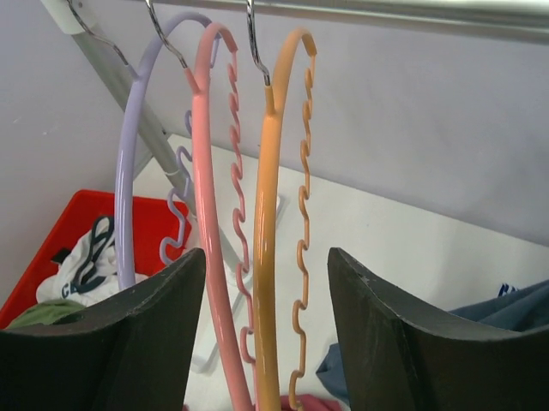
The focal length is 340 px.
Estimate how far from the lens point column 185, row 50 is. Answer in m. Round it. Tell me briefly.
The camera sees point column 185, row 50 at a depth of 0.63 m.
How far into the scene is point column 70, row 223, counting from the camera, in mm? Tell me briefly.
The z-distance from the camera to point column 70, row 223 is 735 mm.
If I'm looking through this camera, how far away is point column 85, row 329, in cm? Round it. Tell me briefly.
The range from the camera to point column 85, row 329 is 6 cm.
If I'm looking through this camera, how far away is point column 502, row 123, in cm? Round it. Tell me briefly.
The distance from the camera to point column 502, row 123 is 46 cm.
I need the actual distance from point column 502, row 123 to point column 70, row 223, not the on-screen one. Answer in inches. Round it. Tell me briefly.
Going straight from point column 502, row 123 to point column 70, row 223 covers 32 in.
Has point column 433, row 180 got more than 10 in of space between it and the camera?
yes
